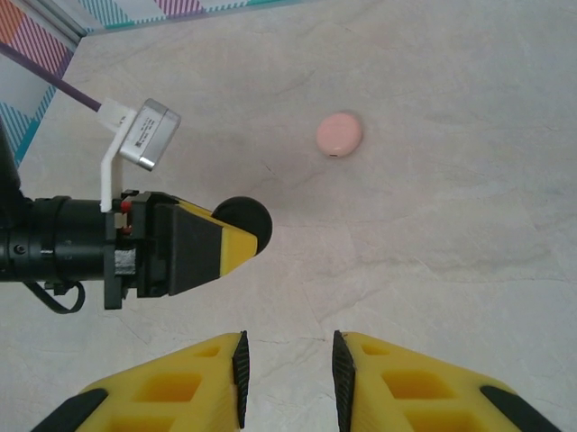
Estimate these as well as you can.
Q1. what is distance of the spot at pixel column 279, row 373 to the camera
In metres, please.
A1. About 0.334 m from the camera.

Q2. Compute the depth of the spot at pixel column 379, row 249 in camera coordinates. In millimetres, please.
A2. 337 mm or so.

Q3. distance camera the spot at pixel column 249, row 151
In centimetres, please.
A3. Looks like 43.9 cm.

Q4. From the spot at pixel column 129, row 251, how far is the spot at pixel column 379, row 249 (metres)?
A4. Estimated: 0.222 m.

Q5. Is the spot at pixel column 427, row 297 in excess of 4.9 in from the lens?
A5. Yep

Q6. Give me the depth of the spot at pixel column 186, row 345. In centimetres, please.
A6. The depth is 38.3 cm.

